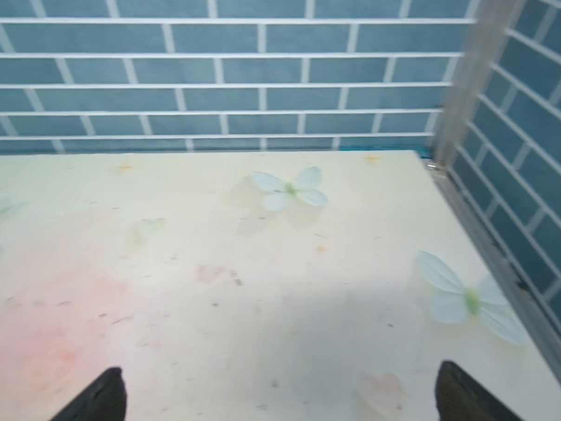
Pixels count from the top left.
How far does the butterfly at pixel (281,191) sit to either side of the jaws? -> For the butterfly at pixel (281,191): 1.6 cm right.
If the gripper moves 20 cm in the direction it points, is it still short of the butterfly at pixel (281,191), or not? Write 1 for yes and 0 for no. -> 1
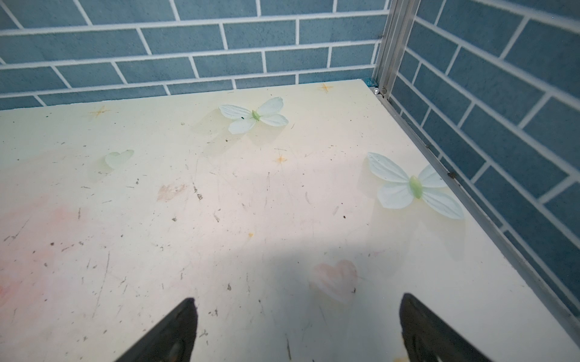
How far does the butterfly at pixel (403,187) sit to either side of the jaws? -> For the butterfly at pixel (403,187): 12.7 cm right.
If the gripper moves 20 cm in the direction it points, is it still short of the butterfly at pixel (403,187), or not? Write 1 for yes and 0 for no. -> 0
